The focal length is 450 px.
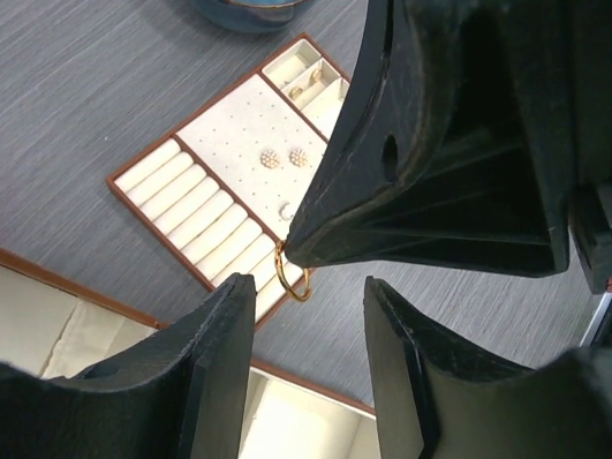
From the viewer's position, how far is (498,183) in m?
0.102

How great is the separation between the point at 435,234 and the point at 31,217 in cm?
32.0

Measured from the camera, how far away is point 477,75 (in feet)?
0.180

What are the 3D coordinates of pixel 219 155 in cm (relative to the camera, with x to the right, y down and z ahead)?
(-6.7, -5.8, 35.4)

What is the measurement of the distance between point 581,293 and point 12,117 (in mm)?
523

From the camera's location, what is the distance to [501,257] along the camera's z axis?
0.119 metres

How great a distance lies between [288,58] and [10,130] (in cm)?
23.1

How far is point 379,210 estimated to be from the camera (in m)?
0.110

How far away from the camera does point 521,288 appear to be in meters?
0.419

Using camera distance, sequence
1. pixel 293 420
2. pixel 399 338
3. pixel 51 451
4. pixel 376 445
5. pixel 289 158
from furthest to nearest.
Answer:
pixel 289 158
pixel 293 420
pixel 376 445
pixel 399 338
pixel 51 451

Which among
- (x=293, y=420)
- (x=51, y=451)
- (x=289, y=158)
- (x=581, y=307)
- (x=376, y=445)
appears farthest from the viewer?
(x=581, y=307)

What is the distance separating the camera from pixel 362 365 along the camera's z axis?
365 millimetres

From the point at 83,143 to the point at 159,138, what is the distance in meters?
0.061

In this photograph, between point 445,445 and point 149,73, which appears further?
point 149,73

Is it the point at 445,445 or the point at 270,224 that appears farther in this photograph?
the point at 270,224

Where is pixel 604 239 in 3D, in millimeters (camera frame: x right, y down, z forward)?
(48, 2, 71)

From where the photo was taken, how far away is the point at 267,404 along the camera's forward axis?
0.336 metres

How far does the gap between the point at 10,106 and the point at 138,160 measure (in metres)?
0.109

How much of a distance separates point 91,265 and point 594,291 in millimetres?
323

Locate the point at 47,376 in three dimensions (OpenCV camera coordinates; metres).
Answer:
(-0.124, 0.071, 0.219)

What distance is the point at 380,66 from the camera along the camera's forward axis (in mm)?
84

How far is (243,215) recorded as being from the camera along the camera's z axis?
1.142 ft

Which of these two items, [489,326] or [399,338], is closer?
[399,338]
